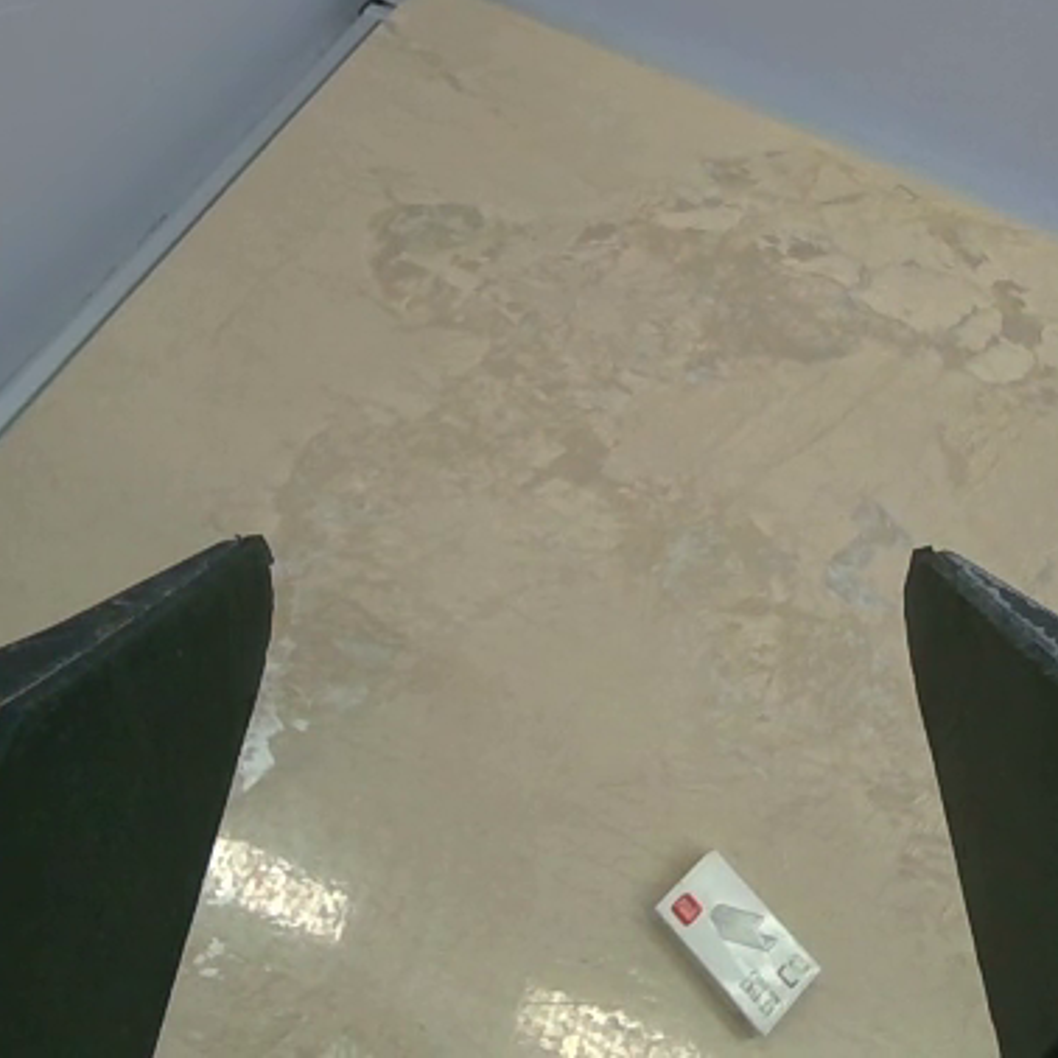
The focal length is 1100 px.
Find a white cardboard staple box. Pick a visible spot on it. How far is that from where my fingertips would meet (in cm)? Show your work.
Where the fingertips would meet: pixel (587, 575), depth ≈ 14.8 cm
White cardboard staple box: pixel (731, 933), depth ≈ 37.0 cm
Forward = object depth - fingertip depth = 37.0 - 14.8 = 22.2 cm
Right of the fingertips ≈ 3.7 cm
Down from the fingertips ≈ 15.9 cm
Total distance = sqrt(forward^2 + right^2 + down^2) = sqrt(22.2^2 + 3.7^2 + 15.9^2) = 27.6 cm
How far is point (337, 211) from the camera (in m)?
0.539
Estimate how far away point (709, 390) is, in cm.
52.6
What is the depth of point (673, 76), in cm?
66.0
